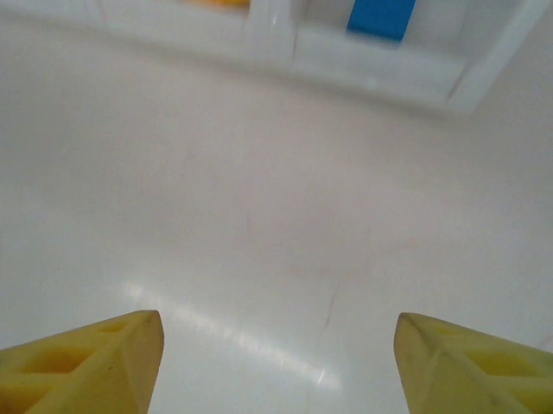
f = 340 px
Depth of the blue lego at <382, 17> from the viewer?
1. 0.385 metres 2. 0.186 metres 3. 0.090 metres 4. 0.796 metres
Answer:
2
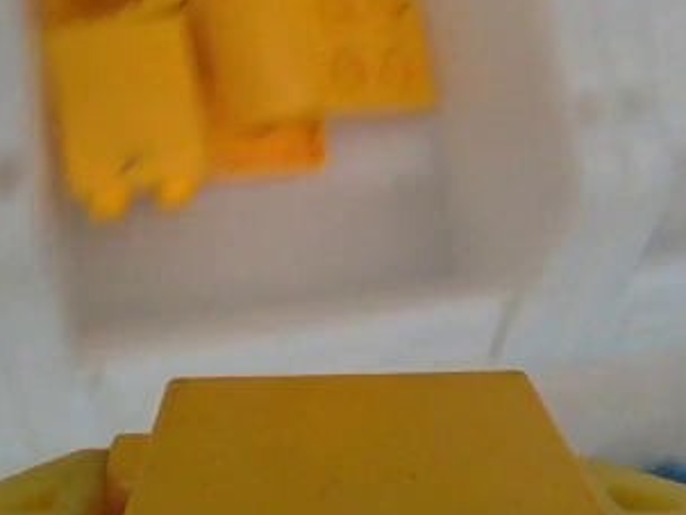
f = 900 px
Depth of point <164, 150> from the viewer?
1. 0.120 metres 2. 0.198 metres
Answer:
2
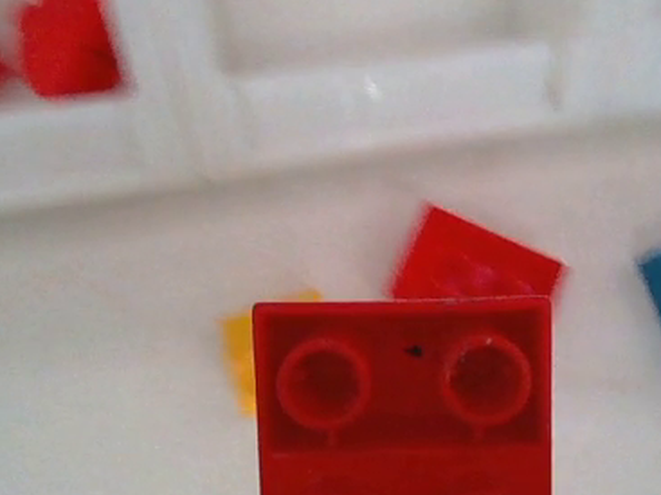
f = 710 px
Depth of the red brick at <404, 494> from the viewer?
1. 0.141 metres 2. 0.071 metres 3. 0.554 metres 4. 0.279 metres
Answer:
2
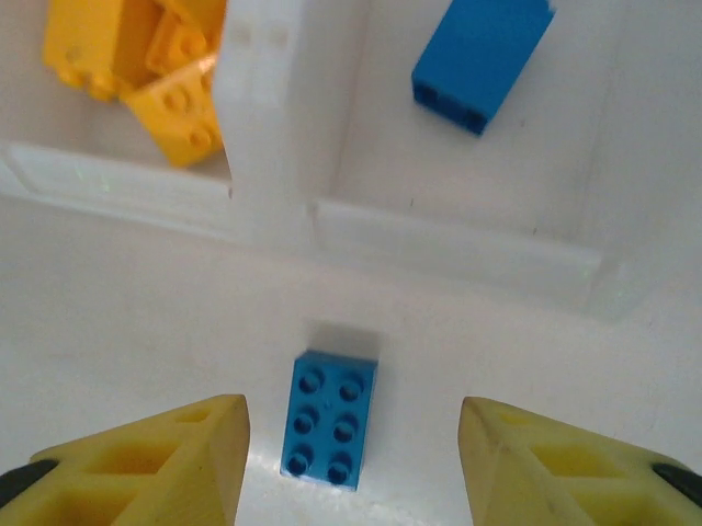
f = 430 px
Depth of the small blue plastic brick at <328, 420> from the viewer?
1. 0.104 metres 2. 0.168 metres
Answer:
2
